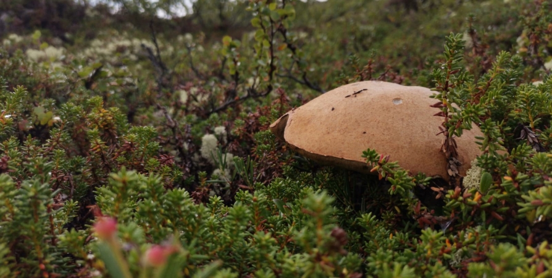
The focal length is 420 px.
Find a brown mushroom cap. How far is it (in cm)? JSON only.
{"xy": [374, 129], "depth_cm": 24.6}
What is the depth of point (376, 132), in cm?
24.5
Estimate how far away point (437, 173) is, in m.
0.237
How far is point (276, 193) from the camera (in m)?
0.255
